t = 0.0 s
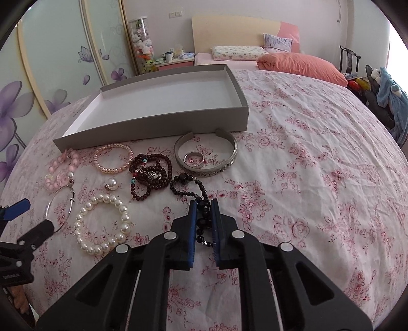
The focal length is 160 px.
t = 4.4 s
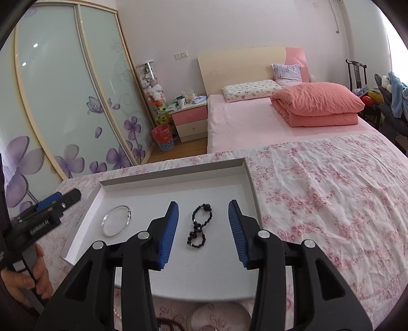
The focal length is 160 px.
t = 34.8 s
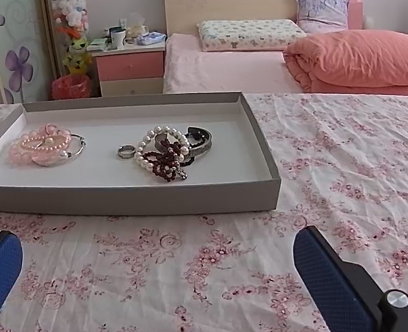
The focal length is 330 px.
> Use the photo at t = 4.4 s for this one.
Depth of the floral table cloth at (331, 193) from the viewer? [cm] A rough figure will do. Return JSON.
{"result_cm": 18}
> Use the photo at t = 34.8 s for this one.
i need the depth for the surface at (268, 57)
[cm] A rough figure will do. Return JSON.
{"result_cm": 171}
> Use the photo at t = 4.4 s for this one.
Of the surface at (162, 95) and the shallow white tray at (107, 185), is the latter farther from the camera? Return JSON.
{"result": false}
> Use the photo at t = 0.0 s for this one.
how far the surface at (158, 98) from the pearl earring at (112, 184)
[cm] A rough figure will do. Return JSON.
{"result_cm": 19}
